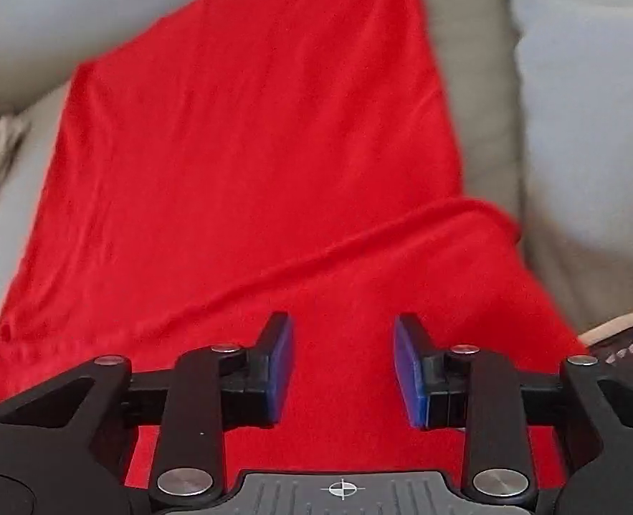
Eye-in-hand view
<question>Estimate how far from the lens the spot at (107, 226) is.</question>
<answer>~35.5 cm</answer>
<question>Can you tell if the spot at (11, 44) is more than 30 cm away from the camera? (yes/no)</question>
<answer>Yes</answer>
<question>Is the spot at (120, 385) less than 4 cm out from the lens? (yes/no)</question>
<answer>No</answer>
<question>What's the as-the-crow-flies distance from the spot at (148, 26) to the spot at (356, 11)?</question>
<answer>~33.2 cm</answer>
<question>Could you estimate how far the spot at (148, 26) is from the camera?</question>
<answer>~53.8 cm</answer>
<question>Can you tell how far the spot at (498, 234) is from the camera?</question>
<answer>~16.9 cm</answer>
